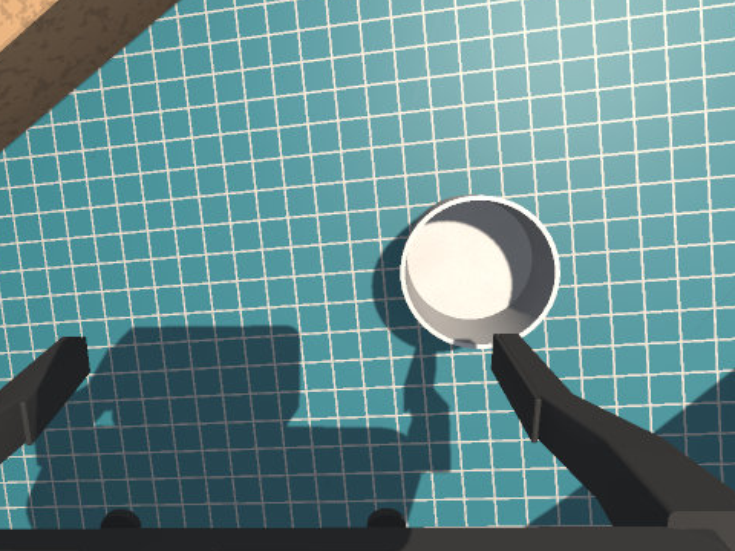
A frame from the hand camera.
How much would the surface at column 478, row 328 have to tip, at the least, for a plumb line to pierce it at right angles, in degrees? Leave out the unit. 88
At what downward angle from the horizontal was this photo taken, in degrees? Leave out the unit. 80
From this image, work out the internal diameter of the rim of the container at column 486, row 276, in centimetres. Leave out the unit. 4.2
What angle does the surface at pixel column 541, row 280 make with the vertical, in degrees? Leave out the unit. 1
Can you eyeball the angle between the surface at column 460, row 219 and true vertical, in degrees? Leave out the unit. 90
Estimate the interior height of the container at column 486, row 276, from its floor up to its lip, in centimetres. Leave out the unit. 2.8
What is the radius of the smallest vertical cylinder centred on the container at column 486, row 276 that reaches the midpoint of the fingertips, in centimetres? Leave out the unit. 5.1
